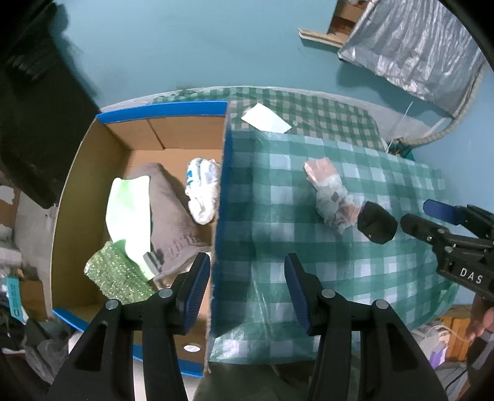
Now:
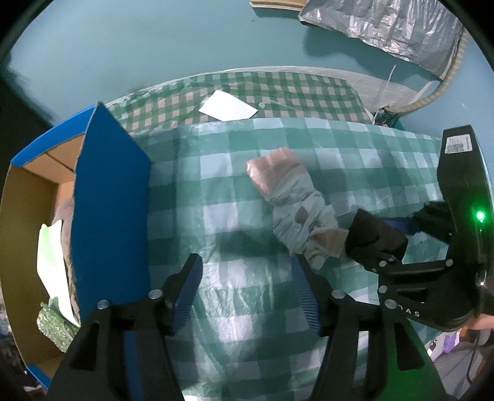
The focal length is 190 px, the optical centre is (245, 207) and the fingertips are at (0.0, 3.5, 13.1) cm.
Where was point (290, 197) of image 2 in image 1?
[328, 186]
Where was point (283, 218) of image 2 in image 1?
[323, 197]
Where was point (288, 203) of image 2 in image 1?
[327, 189]
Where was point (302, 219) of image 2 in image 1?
[335, 199]
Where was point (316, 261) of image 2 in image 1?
[340, 226]
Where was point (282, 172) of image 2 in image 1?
[325, 172]
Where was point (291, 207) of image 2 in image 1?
[328, 191]
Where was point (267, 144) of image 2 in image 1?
[312, 154]
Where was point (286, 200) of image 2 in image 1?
[326, 187]
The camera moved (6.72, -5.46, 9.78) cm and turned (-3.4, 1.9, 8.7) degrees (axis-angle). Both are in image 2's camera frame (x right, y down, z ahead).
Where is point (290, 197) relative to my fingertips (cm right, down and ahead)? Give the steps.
In image 1: (328, 186)
Lens distortion: too large to triangulate
Estimated depth ≈ 16.0 cm
Right of the camera = (x − centre x) × depth ÷ focal length = (290 − 245) × 16.0 ÷ 190 = 3.8 cm
Down from the camera = (y − centre y) × depth ÷ focal length = (197 − 207) × 16.0 ÷ 190 = -0.8 cm
From the fingertips = (right, down, depth) − fingertips = (3.8, -0.8, 16.0) − (0.0, 3.5, 13.1) = (3.8, -4.3, 2.9) cm
Would the fingertips close on that exact spot? no
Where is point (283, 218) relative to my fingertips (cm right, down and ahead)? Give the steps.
In image 1: (323, 197)
Lens distortion: too large to triangulate
Estimated depth ≈ 16.2 cm
Right of the camera = (x − centre x) × depth ÷ focal length = (283 − 245) × 16.2 ÷ 190 = 3.2 cm
Down from the camera = (y − centre y) × depth ÷ focal length = (218 − 207) × 16.2 ÷ 190 = 0.9 cm
From the fingertips = (right, down, depth) − fingertips = (3.2, 0.9, 16.2) − (0.0, 3.5, 13.1) = (3.2, -2.6, 3.1) cm
Would the fingertips close on that exact spot? no
